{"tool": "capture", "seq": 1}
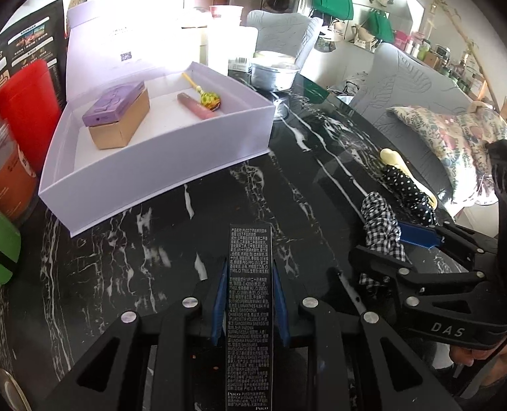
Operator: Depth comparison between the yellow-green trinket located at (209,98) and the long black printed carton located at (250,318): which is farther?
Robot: The yellow-green trinket sits farther back.
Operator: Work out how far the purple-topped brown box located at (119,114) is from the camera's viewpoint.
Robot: About 166mm from the camera.
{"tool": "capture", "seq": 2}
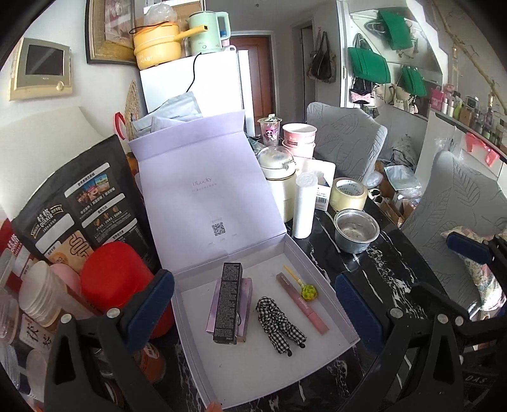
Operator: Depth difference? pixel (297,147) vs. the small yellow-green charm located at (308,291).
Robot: Around 161mm, I think.
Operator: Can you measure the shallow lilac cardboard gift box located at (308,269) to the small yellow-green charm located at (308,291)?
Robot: Roughly 39mm in a straight line.
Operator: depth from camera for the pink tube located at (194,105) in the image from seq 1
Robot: Somewhere near 245mm.
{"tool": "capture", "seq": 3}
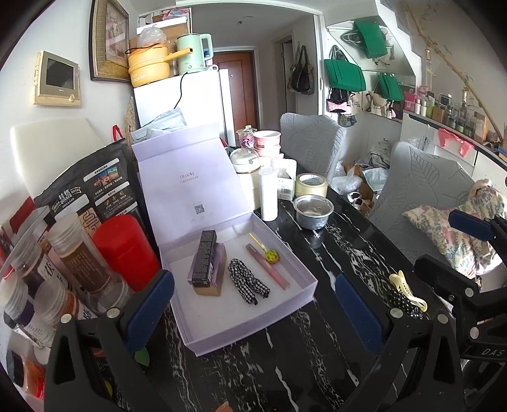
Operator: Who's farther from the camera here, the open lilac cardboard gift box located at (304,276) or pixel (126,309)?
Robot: I think the open lilac cardboard gift box located at (304,276).
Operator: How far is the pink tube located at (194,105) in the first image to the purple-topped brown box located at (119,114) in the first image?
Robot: Close to 107mm.
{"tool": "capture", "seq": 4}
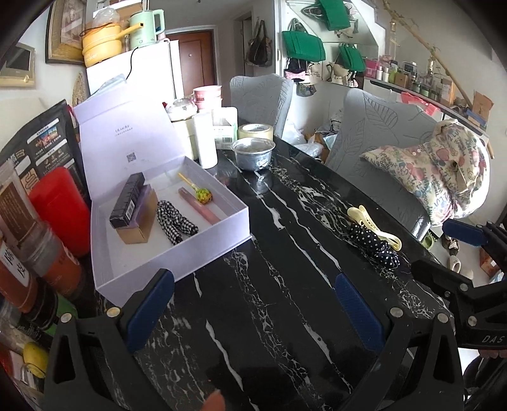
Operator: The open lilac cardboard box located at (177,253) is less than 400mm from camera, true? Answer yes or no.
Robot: Yes
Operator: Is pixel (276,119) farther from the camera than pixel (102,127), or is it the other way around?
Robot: Probably pixel (276,119).
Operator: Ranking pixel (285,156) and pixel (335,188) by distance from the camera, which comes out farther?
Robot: Pixel (285,156) is the farther one.
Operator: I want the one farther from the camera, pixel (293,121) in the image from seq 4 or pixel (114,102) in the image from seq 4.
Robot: Pixel (293,121) in the image from seq 4 is deeper.
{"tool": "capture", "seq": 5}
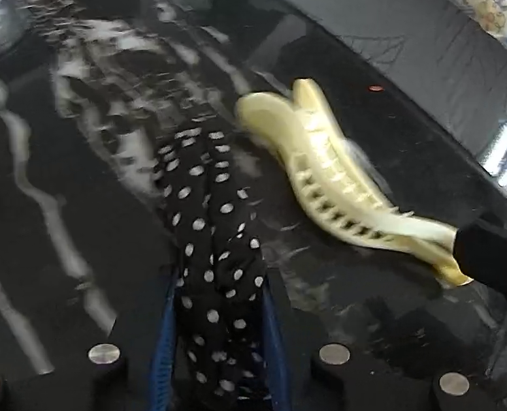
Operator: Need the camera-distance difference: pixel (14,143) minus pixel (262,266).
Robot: Pixel (14,143) sits 27mm further back.
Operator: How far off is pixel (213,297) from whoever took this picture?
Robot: Approximately 107mm.
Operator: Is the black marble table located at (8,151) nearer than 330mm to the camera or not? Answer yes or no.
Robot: Yes
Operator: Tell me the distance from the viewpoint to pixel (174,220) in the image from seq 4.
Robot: I'd estimate 285mm.
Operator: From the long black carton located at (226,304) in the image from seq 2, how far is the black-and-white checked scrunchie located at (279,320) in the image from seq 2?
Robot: Just about 87mm.
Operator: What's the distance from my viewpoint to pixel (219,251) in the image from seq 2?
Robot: Around 307mm.
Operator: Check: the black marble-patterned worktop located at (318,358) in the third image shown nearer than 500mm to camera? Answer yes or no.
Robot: Yes
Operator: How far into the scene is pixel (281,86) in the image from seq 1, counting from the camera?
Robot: Pixel (281,86) in the image from seq 1 sits about 317mm away.
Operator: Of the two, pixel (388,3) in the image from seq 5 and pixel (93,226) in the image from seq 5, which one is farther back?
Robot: I think pixel (388,3) in the image from seq 5.
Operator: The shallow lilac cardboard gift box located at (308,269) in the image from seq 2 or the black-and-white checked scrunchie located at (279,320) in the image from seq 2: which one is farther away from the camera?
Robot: The shallow lilac cardboard gift box is deeper.
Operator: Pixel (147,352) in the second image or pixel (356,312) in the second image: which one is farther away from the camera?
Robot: It's pixel (147,352) in the second image.
